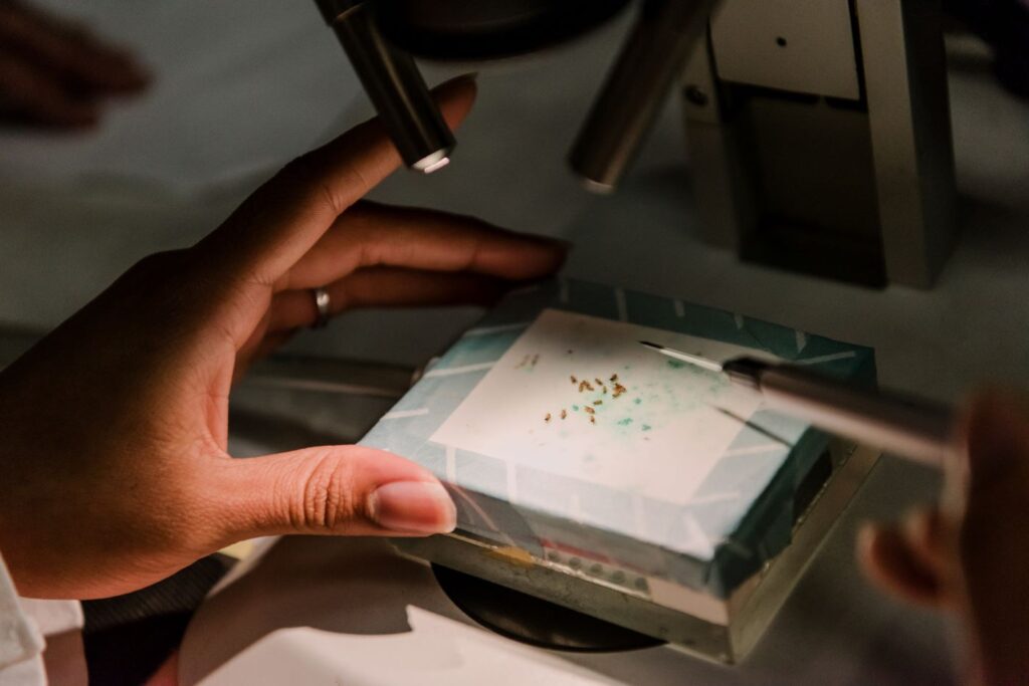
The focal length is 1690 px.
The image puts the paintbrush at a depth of 40.7 centimeters.
